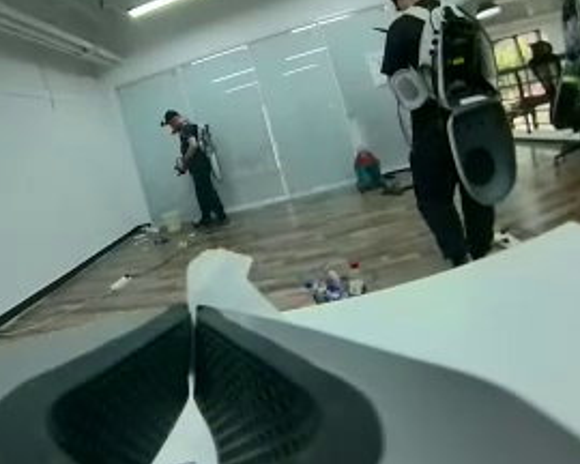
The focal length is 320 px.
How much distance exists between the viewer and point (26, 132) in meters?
2.40

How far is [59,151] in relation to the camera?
9.364 feet

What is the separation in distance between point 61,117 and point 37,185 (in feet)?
3.28

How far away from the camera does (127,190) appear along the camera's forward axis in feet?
13.63

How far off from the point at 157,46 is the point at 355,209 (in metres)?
3.50

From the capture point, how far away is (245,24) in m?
3.81

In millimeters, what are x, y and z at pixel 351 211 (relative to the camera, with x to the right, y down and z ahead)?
(609, -192, 3328)

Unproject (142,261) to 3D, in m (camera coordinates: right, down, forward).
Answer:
(-1.486, 0.351, 3.156)

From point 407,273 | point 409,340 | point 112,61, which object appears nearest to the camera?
point 409,340

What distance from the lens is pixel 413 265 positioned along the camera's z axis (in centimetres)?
201.5

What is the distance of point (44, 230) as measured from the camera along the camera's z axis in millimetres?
2564

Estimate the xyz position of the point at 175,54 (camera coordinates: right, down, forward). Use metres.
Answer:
(-1.545, -2.490, 3.894)

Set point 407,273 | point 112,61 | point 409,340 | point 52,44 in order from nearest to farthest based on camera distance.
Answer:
point 409,340, point 407,273, point 52,44, point 112,61

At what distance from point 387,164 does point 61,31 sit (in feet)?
14.17

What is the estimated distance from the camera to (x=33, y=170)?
8.095 ft

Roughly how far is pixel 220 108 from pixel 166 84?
34.97 inches

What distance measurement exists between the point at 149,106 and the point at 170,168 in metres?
0.99

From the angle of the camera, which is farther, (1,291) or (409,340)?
(1,291)

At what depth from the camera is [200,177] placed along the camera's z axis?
3.87 m

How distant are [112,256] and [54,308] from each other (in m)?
1.28

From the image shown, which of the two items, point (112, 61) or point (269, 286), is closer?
point (269, 286)

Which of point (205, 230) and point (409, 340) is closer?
point (409, 340)

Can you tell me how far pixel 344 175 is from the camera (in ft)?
14.53
